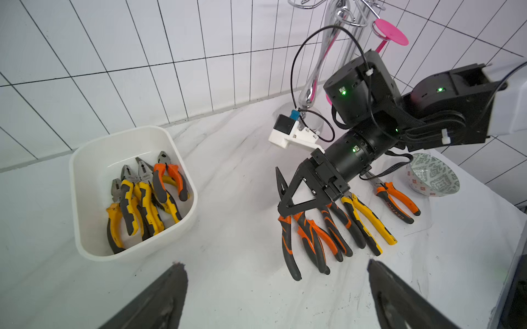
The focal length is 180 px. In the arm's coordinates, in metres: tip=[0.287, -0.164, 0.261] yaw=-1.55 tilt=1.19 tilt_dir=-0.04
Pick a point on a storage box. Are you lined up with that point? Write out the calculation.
Storage box: at (85, 182)
Spot straight below the gripper: (248, 314)
Gap right in the picture ≈ -0.312 m
Gap up in the picture ≈ 0.175 m
Picture right, in the arm's axes = (cos(yaw), sin(yaw)) = (cos(-1.55), sin(-1.55)) = (0.021, -1.000)
Picture up, in the arm's axes = (-sin(yaw), cos(yaw)) = (1.000, 0.021)
Move = gap right · picture right + gap up · picture up = -0.312 · (0.021, -1.000) + 0.175 · (1.000, 0.021) = (0.168, 0.316) m
Goal = tip + move = (0.287, -0.164) + (0.168, 0.316) = (0.455, 0.152) m
Length of the move = √(0.168² + 0.316²) = 0.358 m
Lined up (within 0.02 m)? 0.358 ≥ 0.02, so no
